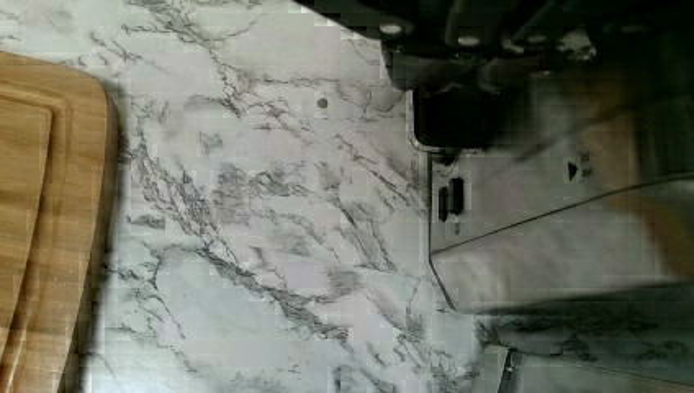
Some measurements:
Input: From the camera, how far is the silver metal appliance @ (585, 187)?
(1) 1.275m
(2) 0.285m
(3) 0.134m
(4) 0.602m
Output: 3
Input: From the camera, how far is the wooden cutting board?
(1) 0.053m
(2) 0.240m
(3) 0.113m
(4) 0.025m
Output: 2
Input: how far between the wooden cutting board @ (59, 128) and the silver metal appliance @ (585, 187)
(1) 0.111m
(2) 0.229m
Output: 2
